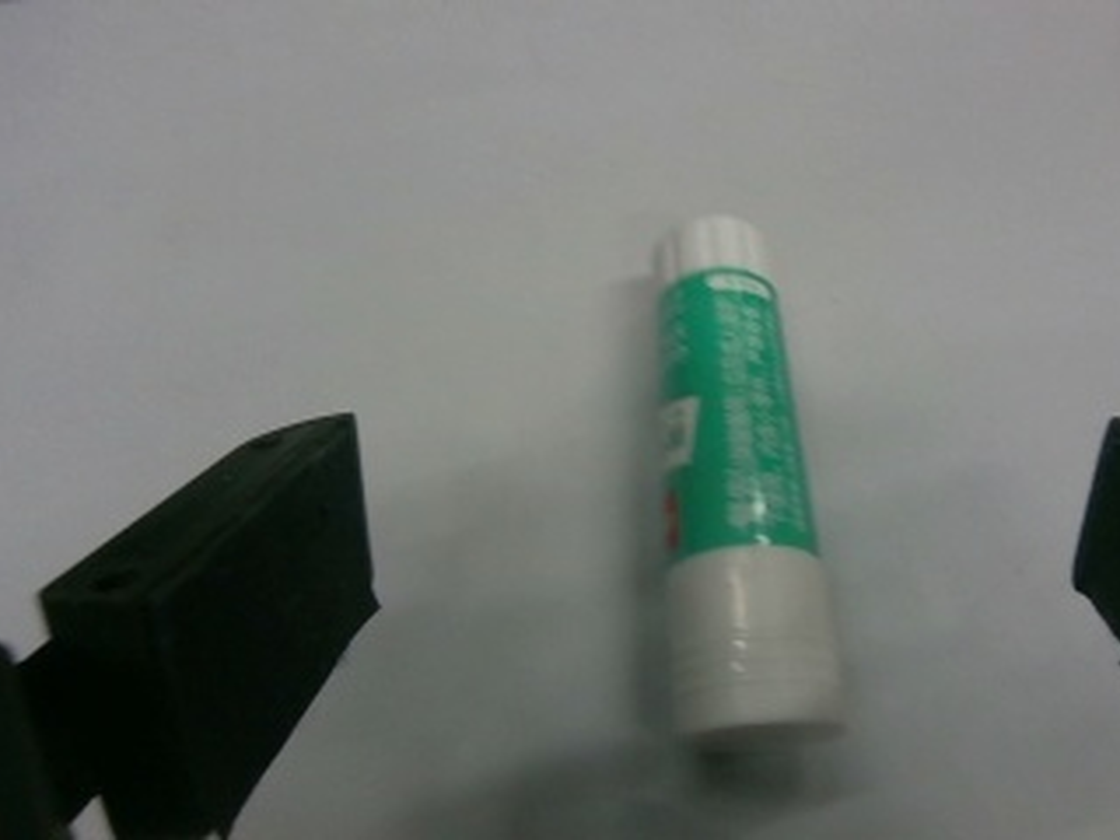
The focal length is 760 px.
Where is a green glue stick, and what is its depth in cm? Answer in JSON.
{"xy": [757, 663], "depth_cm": 10.8}
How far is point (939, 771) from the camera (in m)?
0.122
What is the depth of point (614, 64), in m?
0.219
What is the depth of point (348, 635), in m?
0.084
